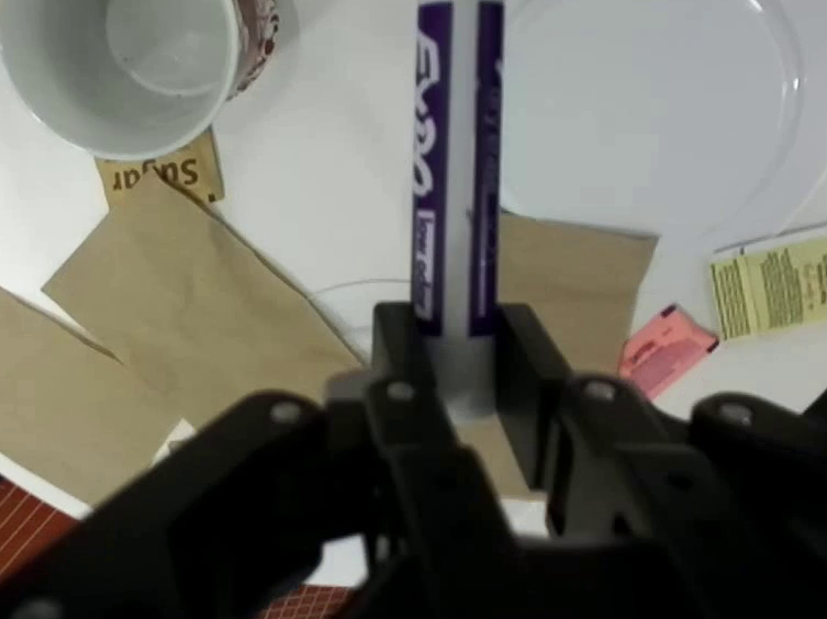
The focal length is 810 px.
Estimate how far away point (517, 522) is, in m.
0.473
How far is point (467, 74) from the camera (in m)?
0.154
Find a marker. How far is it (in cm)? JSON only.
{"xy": [460, 113], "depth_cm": 15.5}
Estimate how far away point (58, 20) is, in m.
0.334
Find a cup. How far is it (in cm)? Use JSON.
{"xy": [116, 31], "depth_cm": 38.0}
